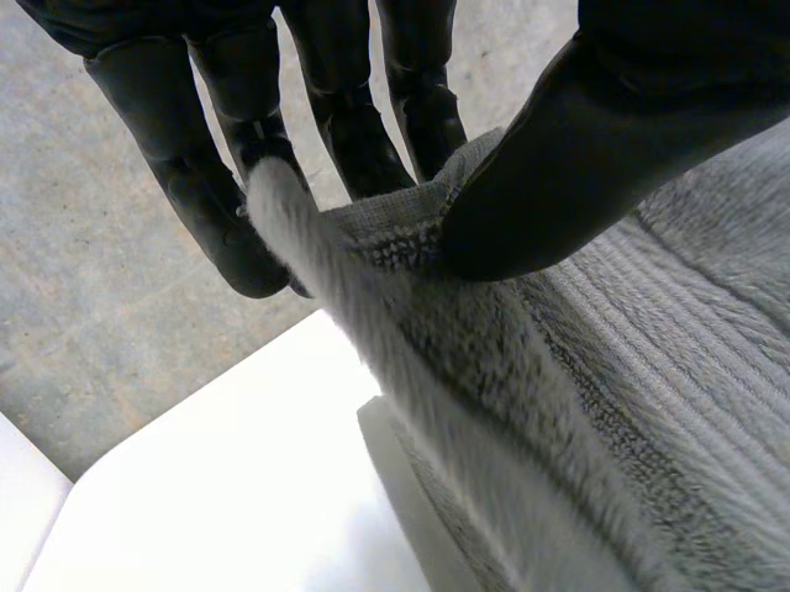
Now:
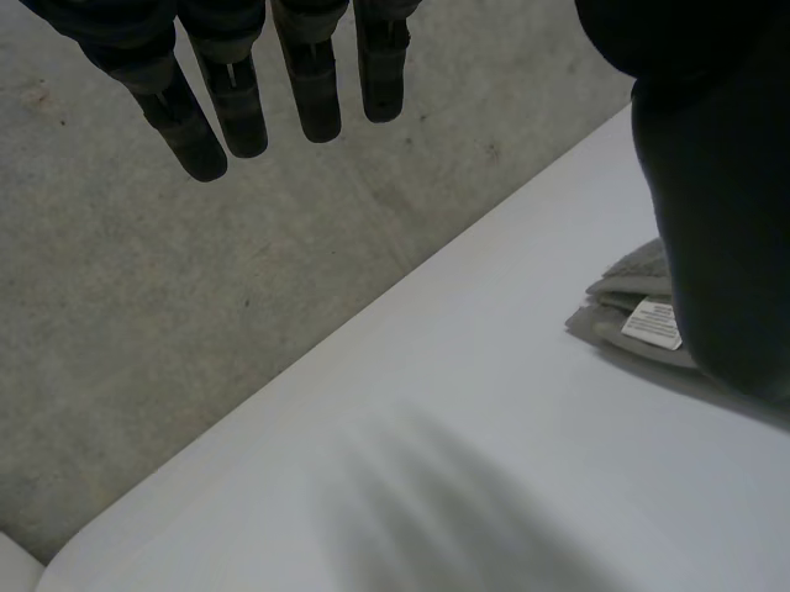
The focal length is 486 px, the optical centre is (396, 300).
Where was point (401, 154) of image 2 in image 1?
[460, 90]
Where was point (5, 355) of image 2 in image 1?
[44, 260]
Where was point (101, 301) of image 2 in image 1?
[145, 213]
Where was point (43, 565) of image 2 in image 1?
[72, 482]
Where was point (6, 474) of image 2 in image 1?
[39, 384]
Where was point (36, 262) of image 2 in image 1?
[81, 163]
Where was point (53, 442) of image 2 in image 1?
[87, 356]
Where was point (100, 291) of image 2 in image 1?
[144, 202]
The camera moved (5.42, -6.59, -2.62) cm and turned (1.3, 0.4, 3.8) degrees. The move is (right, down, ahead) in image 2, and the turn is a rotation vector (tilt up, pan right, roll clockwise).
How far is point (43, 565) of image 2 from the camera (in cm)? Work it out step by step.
Same point in image 1: (72, 482)
Lens distortion: small
With the camera's turn undone = (72, 482) rotated by (-1.3, -0.4, -3.8) degrees = (77, 517)
Shift in y = 517 - 565 = -48 px
Pixels from centre = 517 - 300 = 217 px
Depth = (focal length * move down - pixels from centre * move ahead) / shift = (486 * (-6.59) - 217 * (-2.62)) / (-48) = (-3202.74 - (-568.54)) / (-48) = -2634.2 / (-48) = 54.9 cm
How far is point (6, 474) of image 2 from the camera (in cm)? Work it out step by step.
Same point in image 1: (39, 384)
Lens distortion: small
With the camera's turn undone = (39, 384) rotated by (-1.3, -0.4, -3.8) degrees = (39, 420)
Shift in y = 420 - 474 = -54 px
Pixels from centre = 420 - 300 = 120 px
Depth = (focal length * move down - pixels from centre * move ahead) / shift = (486 * (-6.59) - 120 * (-2.62)) / (-54) = (-3202.74 - (-314.4)) / (-54) = -2888.34 / (-54) = 53.5 cm
